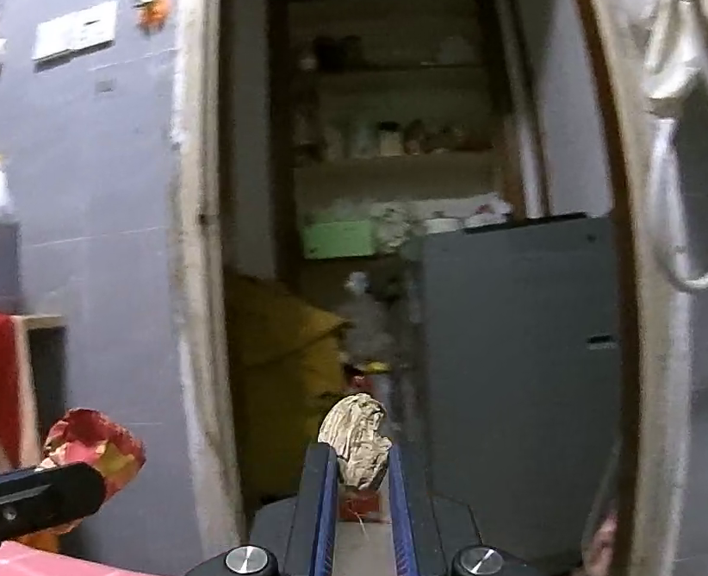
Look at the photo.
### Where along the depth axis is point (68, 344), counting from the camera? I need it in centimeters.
Approximately 76 cm.

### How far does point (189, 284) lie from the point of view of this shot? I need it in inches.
Close to 30 in.

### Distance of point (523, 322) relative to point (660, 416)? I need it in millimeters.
Around 409 mm, point to point.

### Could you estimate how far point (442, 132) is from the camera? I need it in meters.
About 2.01 m.

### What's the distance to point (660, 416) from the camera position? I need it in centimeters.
71 cm.

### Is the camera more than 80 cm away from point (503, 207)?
Yes

